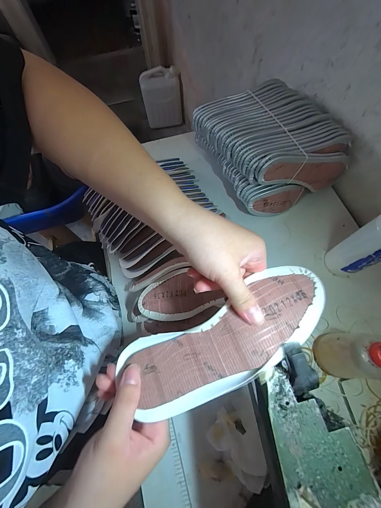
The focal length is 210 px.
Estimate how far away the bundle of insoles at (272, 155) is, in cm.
42.8
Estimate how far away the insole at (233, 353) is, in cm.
21.2
